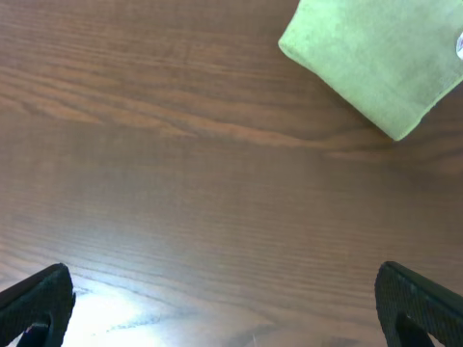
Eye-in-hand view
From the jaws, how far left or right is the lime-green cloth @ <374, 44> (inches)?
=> Something like 6.6in right.
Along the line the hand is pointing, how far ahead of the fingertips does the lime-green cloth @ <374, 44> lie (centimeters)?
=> Approx. 29.3cm.
